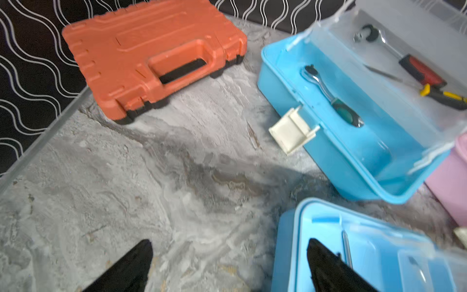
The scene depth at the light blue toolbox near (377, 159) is 282 mm.
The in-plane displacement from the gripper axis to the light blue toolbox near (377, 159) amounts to 254 mm right and 70 mm down.
